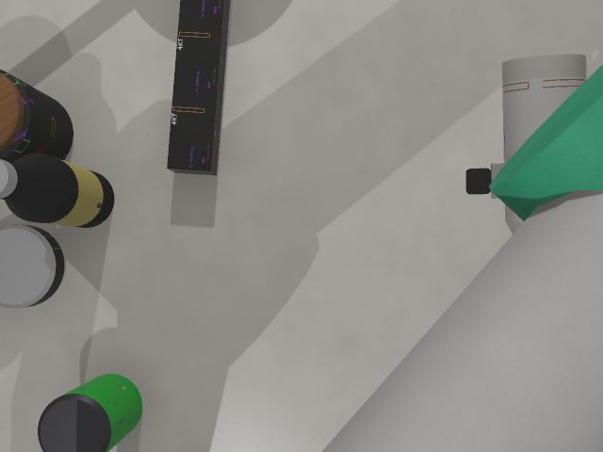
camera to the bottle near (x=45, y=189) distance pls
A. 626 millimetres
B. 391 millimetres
A. 626 millimetres
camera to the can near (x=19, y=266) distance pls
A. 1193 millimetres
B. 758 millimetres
B. 758 millimetres
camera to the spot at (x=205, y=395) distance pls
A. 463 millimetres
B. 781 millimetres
B. 781 millimetres
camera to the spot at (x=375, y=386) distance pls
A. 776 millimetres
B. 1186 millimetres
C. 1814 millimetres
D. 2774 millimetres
A. 776 millimetres
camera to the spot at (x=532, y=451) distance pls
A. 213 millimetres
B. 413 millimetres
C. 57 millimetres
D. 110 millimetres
A. 213 millimetres
